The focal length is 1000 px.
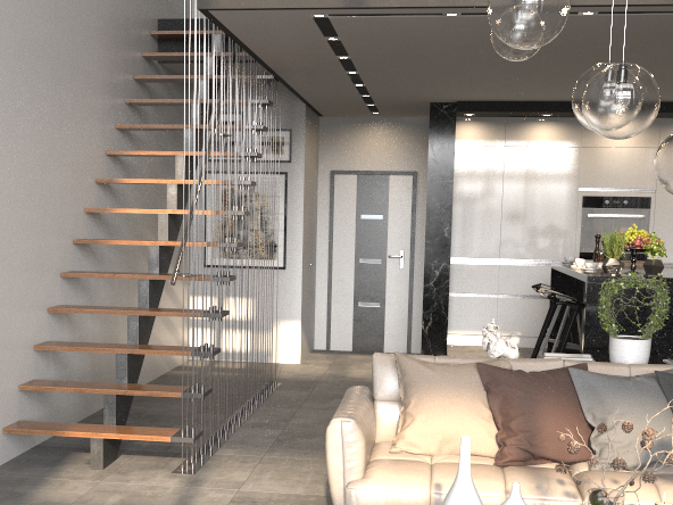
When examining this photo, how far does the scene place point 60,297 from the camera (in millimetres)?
6764

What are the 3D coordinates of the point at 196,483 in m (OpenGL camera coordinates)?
(-0.80, -1.31, -5.52)

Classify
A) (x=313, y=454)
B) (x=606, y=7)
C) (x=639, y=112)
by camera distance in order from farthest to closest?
(x=313, y=454) → (x=606, y=7) → (x=639, y=112)

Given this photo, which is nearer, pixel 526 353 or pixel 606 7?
pixel 606 7

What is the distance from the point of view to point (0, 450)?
228 inches

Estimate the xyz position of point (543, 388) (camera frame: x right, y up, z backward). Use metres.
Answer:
(0.99, -0.65, -4.78)

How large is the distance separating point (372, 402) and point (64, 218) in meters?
2.84

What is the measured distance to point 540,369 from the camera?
5.07 m

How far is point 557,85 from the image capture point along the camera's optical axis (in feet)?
28.2

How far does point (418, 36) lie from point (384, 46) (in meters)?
0.40

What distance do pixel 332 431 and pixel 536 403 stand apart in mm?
1016

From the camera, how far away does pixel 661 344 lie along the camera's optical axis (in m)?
6.99

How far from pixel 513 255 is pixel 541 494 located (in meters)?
6.07

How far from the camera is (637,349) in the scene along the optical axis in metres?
5.31

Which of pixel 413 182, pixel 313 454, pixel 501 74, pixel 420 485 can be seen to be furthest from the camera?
pixel 413 182

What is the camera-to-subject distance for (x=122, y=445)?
642cm

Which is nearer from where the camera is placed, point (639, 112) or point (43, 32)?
point (639, 112)

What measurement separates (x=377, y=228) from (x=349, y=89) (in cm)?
266

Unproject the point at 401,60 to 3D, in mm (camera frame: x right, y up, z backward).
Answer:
(465, 1368, -7364)

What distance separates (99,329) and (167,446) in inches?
59.3

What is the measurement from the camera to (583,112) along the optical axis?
10.8ft

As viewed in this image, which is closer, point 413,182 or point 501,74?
point 501,74

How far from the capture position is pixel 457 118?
33.5 ft
